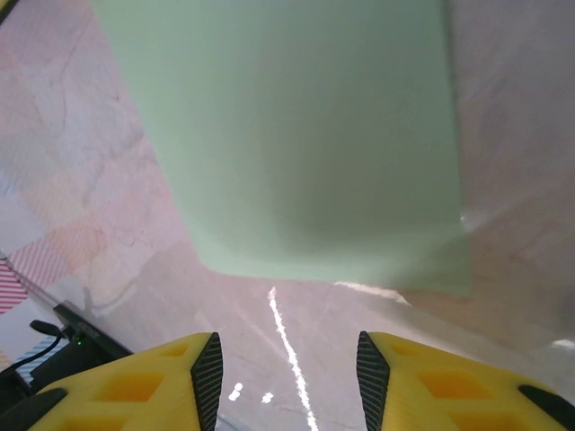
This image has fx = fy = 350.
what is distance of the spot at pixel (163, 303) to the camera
20.8 centimeters

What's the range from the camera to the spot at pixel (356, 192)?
8.5 centimeters

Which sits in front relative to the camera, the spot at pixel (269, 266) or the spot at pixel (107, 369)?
The spot at pixel (107, 369)

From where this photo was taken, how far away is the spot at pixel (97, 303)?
31.7 centimeters

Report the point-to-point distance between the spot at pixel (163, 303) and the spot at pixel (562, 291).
19.2 centimeters

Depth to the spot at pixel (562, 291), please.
6.8 centimeters

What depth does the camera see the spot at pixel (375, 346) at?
7.8 centimeters

